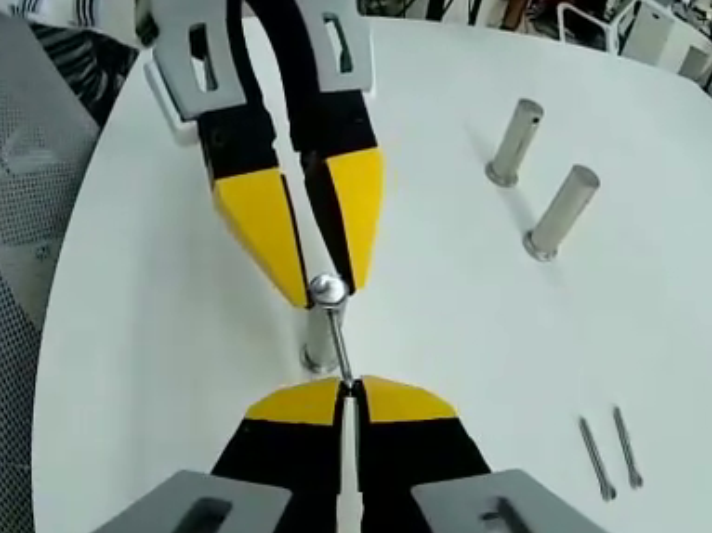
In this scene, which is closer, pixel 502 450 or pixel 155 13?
pixel 155 13

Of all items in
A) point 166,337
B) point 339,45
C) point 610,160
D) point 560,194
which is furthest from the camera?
point 610,160

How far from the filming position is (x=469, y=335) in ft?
0.655

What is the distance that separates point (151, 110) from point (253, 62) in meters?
0.118

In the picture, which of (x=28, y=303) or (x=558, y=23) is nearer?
(x=28, y=303)

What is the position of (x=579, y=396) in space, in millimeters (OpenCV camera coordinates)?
(121, 75, 183)

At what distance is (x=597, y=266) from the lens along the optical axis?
0.784 ft

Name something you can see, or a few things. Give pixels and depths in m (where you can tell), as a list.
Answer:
- metal pin (324,290): 0.129 m
- cotter pin (341,342)

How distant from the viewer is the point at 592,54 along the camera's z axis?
1.724 ft

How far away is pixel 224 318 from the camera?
0.187 meters

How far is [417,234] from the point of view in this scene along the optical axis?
0.235m

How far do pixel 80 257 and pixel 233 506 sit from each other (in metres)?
0.200

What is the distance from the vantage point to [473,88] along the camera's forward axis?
0.358 metres

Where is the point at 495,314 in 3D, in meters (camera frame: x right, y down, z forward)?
(0.077, 0.028, 0.209)

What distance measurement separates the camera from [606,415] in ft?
0.581

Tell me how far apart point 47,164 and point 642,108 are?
69.3 centimetres

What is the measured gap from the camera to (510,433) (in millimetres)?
170

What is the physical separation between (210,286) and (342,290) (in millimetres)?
96
